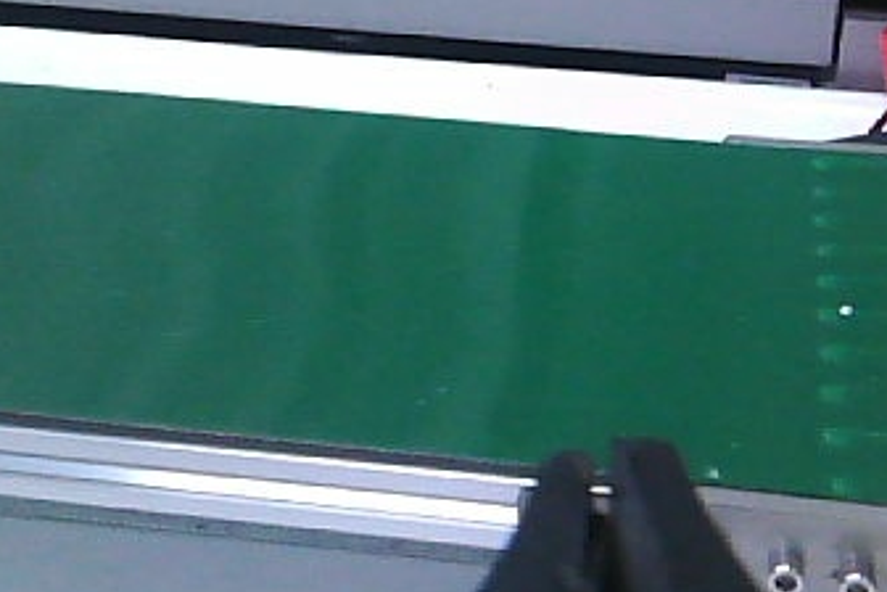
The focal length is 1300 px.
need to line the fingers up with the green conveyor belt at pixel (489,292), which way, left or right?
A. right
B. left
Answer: B.
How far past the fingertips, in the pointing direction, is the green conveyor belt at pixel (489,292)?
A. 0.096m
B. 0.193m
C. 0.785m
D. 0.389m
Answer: B.
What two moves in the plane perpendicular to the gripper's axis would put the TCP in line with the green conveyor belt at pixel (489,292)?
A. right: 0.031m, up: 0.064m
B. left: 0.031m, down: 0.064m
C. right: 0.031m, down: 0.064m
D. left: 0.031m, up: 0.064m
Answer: B.
